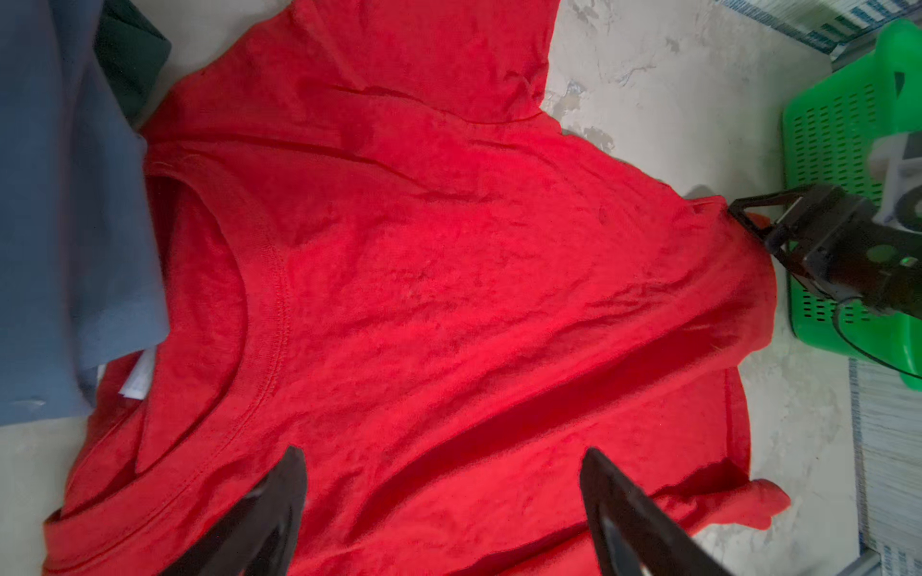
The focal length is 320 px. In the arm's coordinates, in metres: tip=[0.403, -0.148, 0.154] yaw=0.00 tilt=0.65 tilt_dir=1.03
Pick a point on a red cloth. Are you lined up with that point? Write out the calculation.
Red cloth: at (453, 303)
Where the gripper would land if it went straight down: (371, 376)
Gap right in the image ≈ 0.059 m
Gap up in the image ≈ 0.046 m
Image right, in the arm's axes = (cos(yaw), sin(yaw)) = (cos(0.00), sin(0.00)) = (1.000, 0.000)
Image up, in the arm's axes = (-sin(yaw), cos(yaw)) = (0.000, 1.000)
Move = gap right × image right + gap up × image up = 0.059 × (1.000, 0.000) + 0.046 × (0.000, 1.000) = (0.059, 0.046) m
Goal = tip + move = (0.403, -0.148) + (0.059, 0.046) = (0.462, -0.102) m
Length of the move = √(0.059² + 0.046²) = 0.075 m
Lined up (within 0.02 m)? 0.075 ≥ 0.02, so no
